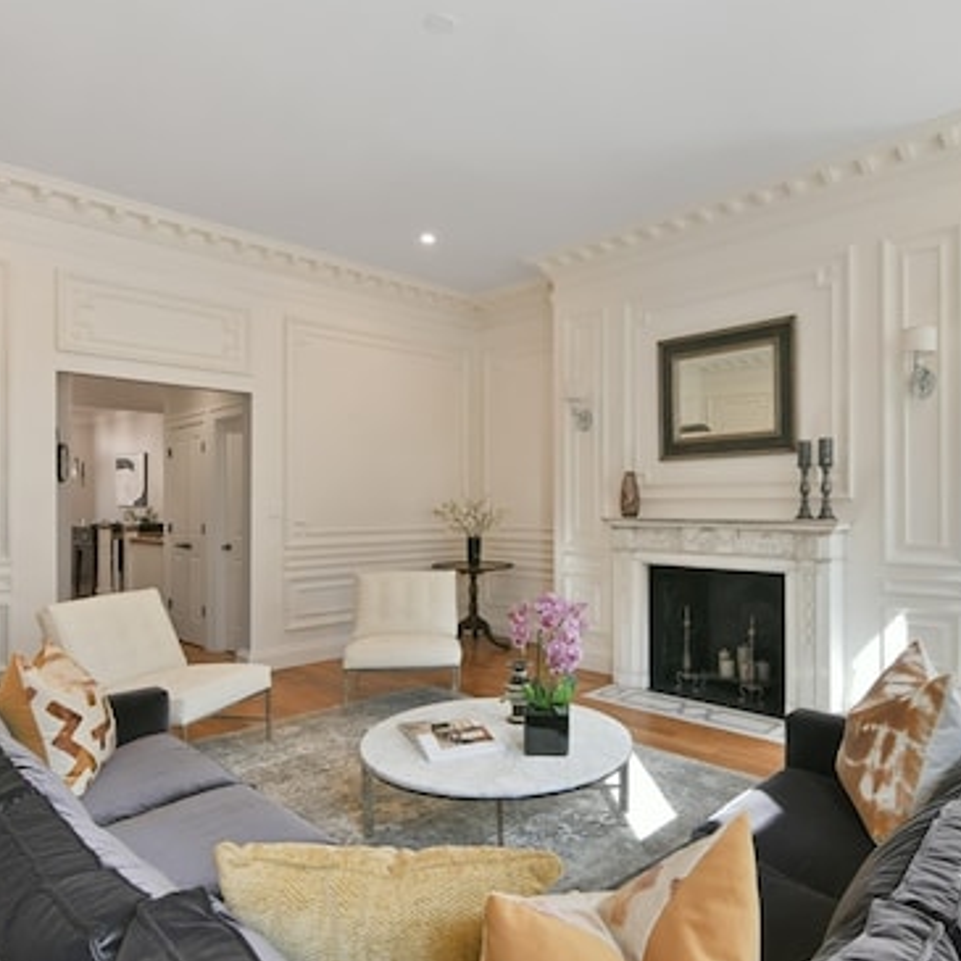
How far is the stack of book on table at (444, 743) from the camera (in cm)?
262.6
